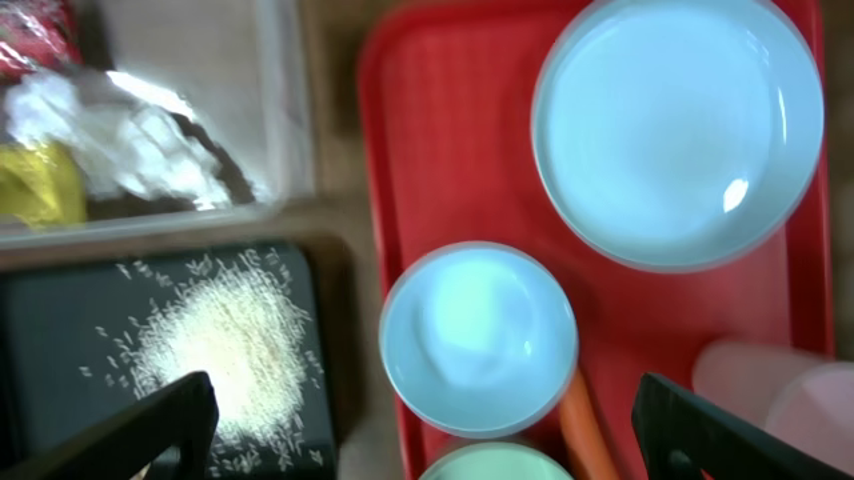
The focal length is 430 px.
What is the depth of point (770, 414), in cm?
22.4
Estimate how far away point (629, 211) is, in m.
0.30
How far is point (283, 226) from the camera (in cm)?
31.1
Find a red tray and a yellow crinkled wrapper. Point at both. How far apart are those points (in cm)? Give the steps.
Red tray: at (455, 54), depth ≈ 29.8 cm
Yellow crinkled wrapper: at (43, 192), depth ≈ 25.6 cm
Gap across the image ≈ 26.8 cm
Depth gap = 29.8 − 25.6 = 4.2 cm
Straight-line distance = √(gap across the image² + depth gap²) = √(26.8² + 4.2²) = 27.1 cm
